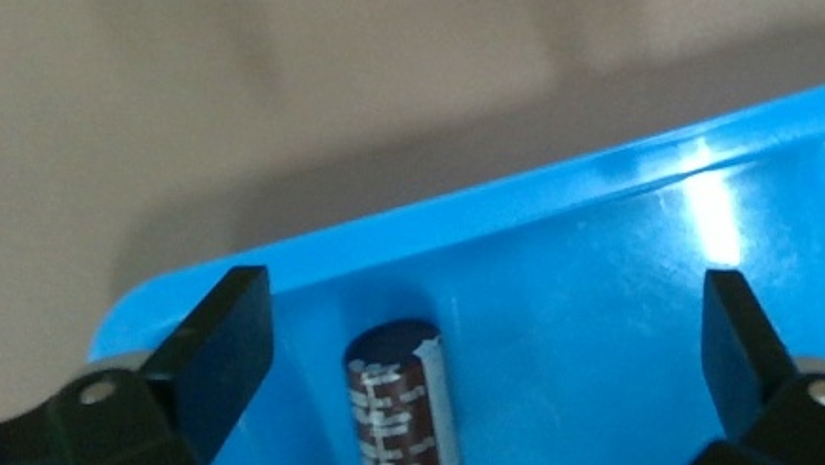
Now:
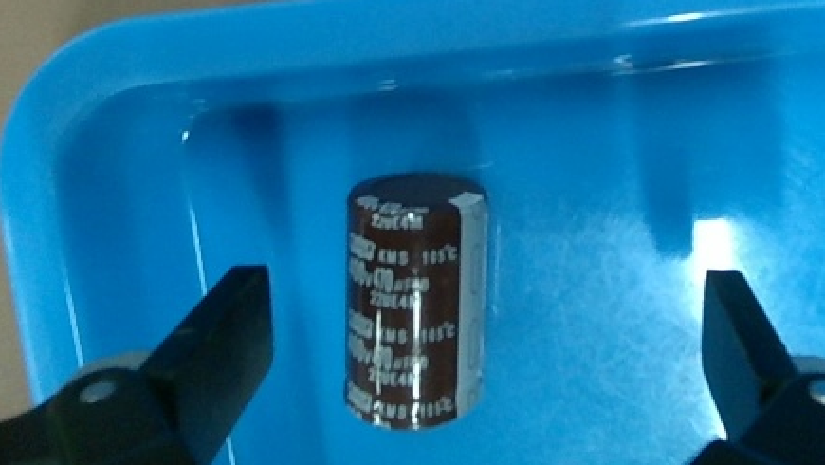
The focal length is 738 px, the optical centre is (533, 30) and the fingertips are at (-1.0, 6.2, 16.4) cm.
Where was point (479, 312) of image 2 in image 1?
[450, 421]
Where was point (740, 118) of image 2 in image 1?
[614, 246]
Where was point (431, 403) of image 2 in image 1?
out of view
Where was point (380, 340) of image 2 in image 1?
[383, 459]
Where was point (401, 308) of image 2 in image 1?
[393, 435]
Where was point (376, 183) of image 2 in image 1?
[363, 340]
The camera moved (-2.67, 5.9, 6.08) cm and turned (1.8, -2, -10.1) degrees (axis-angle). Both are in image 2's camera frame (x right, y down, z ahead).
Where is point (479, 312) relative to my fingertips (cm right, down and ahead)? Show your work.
Match in image 1: (450, 421)
Lens distortion: small
Corrected for the turn = (450, 421) rotated by (-1.8, 2, 10.1) degrees = (405, 430)
Parallax in y = 430 - 312 = 118 px
Pixels from centre = 430 - 30 = 400 px
Depth = (focal length · move down - pixels from centre · move ahead) / parallax = (738 · 5.9 - 400 · 6.08) / 118 = (4354.2 - 2432) / 118 = 1922.2 / 118 = 16.3 cm
Right of the camera = (x - centre x) · depth / focal length = (479 - 533) · 16.3 / 738 = -1.2 cm
Down from the camera = (y - centre y) · depth / focal length = (312 - 30) · 16.3 / 738 = 6.2 cm
From the fingertips = (right, down, depth) - fingertips = (-1.2, 6.2, 16.3) - (-1.0, 6.2, 16.4) = (-0.2, 0.0, -0.1) cm
Between the fingers? yes
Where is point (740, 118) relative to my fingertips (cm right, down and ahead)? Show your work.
Match in image 1: (614, 246)
Lens distortion: small
Corrected for the turn = (614, 246) rotated by (-1.8, 2, 10.1) degrees = (599, 285)
Parallax in y = 285 - 118 = 167 px
Pixels from centre = 285 - 30 = 255 px
Depth = (focal length · move down - pixels from centre · move ahead) / parallax = (738 · 5.9 - 255 · 6.08) / 167 = (4354.2 - 1550.4) / 167 = 2803.8 / 167 = 16.8 cm
Right of the camera = (x - centre x) · depth / focal length = (740 - 533) · 16.8 / 738 = 4.7 cm
Down from the camera = (y - centre y) · depth / focal length = (118 - 30) · 16.8 / 738 = 2.0 cm
From the fingertips = (right, down, depth) - fingertips = (4.7, 2.0, 16.8) - (-1.0, 6.2, 16.4) = (5.7, -4.2, 0.4) cm
Between the fingers? no
